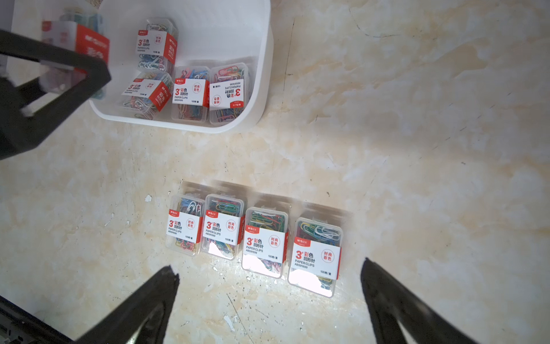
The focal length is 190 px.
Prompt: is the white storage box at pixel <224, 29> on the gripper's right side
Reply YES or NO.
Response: NO.

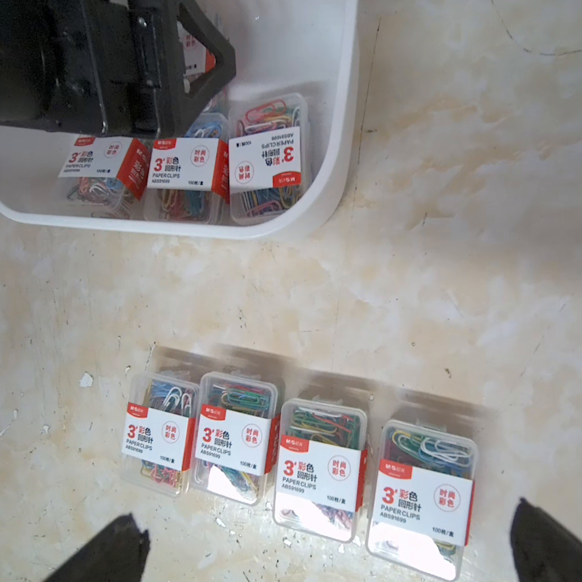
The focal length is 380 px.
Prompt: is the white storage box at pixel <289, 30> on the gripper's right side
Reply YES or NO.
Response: NO.

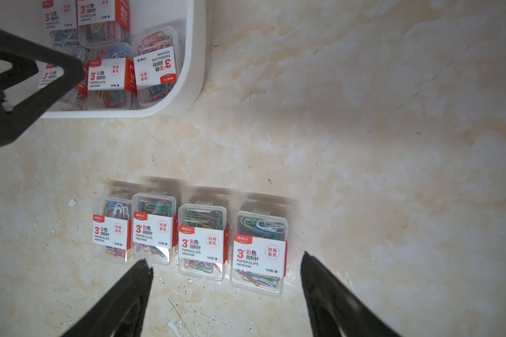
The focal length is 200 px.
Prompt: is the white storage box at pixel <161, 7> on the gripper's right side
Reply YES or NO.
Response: NO.

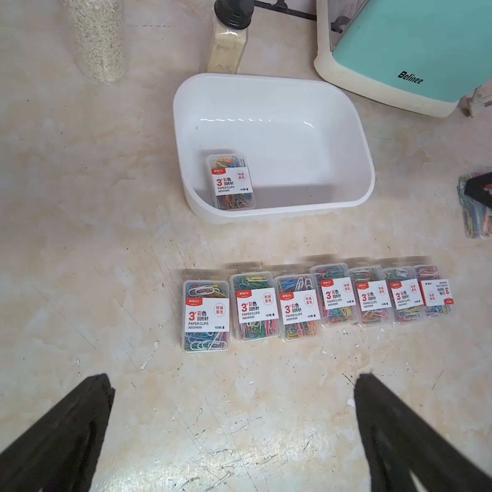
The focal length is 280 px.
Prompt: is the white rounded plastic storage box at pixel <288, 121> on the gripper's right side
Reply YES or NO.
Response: YES.

